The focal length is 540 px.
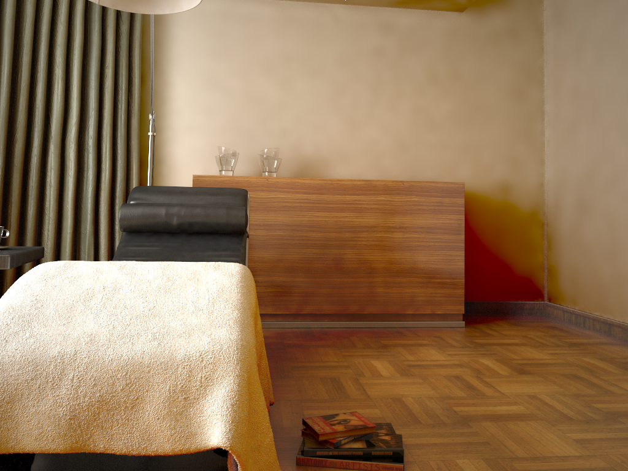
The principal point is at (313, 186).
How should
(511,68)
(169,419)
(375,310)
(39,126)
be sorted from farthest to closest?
(511,68) > (375,310) > (39,126) > (169,419)

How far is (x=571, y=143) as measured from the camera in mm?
3617

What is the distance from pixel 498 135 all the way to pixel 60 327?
11.1ft

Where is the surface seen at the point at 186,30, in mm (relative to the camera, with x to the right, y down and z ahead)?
(-869, -1063, 3682)

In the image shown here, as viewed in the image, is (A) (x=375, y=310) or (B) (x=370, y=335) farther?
(A) (x=375, y=310)

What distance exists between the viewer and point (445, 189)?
3.37 meters

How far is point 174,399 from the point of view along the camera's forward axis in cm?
108

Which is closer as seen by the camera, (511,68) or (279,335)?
(279,335)

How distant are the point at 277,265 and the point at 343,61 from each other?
1526mm

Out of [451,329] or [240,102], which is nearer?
[451,329]

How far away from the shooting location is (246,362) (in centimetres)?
115

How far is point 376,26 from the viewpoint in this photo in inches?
151

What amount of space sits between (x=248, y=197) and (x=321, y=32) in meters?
1.61

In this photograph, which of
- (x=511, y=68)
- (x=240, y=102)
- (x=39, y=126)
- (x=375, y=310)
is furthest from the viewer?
(x=511, y=68)

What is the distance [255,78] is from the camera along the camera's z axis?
12.2 ft

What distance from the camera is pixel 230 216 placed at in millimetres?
2456

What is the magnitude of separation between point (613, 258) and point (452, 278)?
92 centimetres

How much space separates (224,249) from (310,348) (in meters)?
0.71

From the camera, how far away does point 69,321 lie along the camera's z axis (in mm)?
1207

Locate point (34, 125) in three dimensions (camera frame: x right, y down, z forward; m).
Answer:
(-1.52, -0.33, 2.95)

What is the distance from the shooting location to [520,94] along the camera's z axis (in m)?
3.94

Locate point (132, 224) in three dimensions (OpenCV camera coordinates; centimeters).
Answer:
(-81, 17, 241)

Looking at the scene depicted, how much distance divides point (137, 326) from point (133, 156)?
7.64ft
